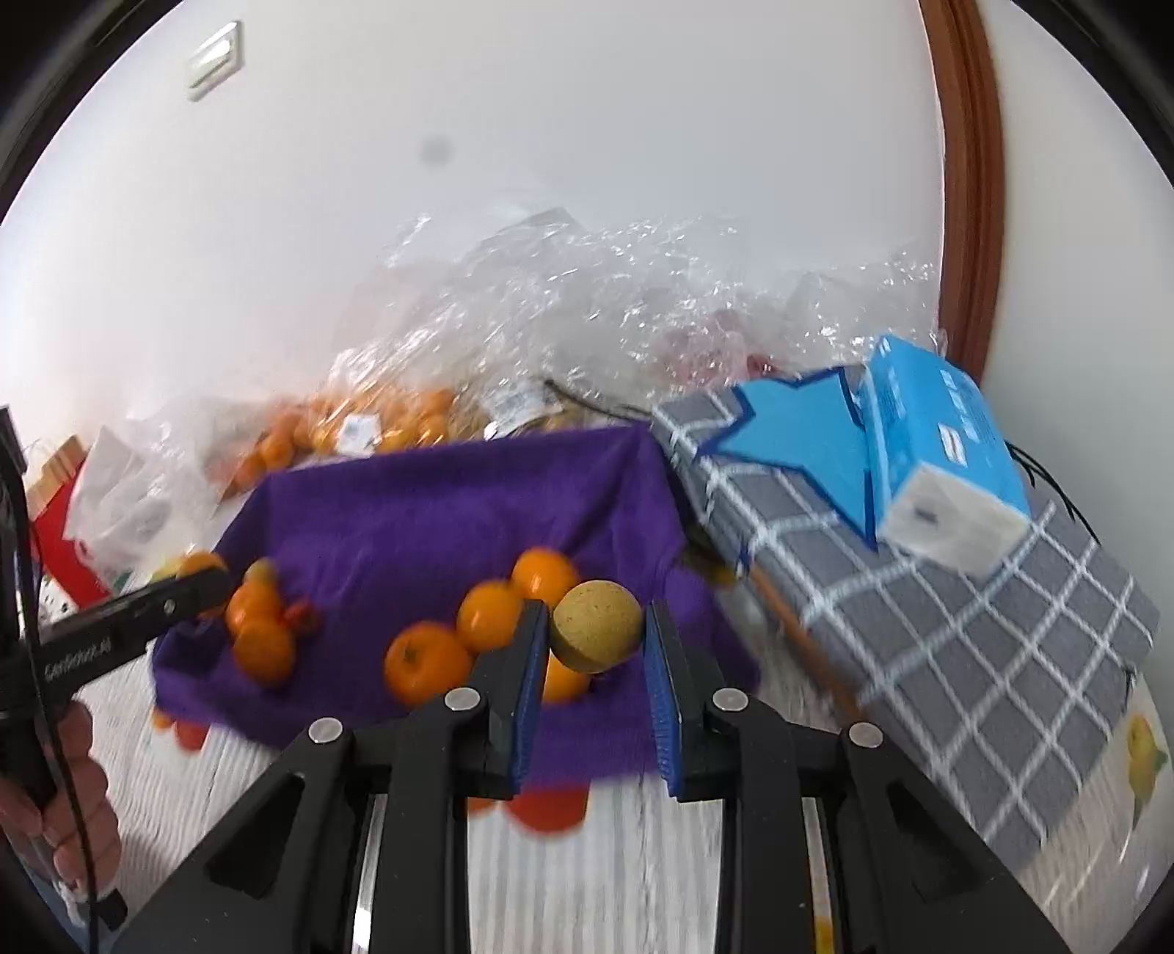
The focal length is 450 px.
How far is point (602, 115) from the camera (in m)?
0.29
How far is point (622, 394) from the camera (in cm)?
33.6
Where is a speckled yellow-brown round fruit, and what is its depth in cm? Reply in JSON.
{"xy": [596, 626], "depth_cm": 11.0}
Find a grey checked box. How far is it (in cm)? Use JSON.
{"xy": [954, 610], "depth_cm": 17.1}
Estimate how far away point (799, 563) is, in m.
0.18
